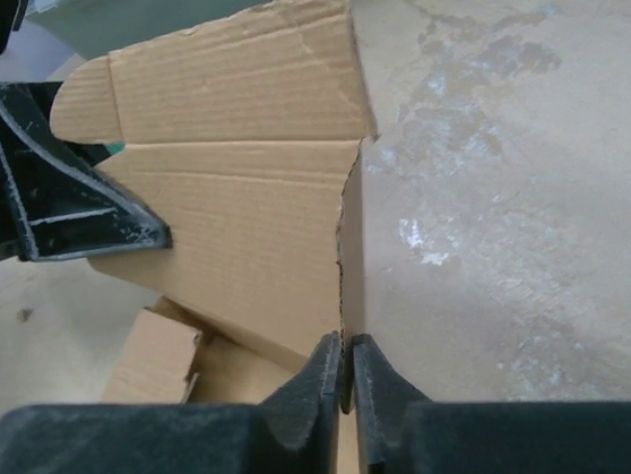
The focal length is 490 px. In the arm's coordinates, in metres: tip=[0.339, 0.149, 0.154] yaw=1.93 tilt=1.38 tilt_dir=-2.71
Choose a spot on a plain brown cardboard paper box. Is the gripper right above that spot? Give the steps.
Plain brown cardboard paper box: pixel (230, 100)
Where the gripper would land: (449, 422)
Offset right in the picture ≈ -0.047 m
Offset up in the picture ≈ 0.103 m
Picture right, in the arm's axes = (cos(yaw), sin(yaw)) = (cos(1.93), sin(1.93)) = (-0.352, 0.936)
Picture up, in the arm's axes = (-sin(yaw), cos(yaw)) = (-0.936, -0.352)
Move = offset right × picture right + offset up × picture up = -0.047 × (-0.352, 0.936) + 0.103 × (-0.936, -0.352) = (-0.080, -0.080) m
New position = tip + move = (0.339, 0.149) + (-0.080, -0.080) = (0.259, 0.069) m
Distance to move = √((-0.080)² + (-0.080)²) = 0.113 m
Lined up (within 0.02 m)? 0.113 ≥ 0.02, so no
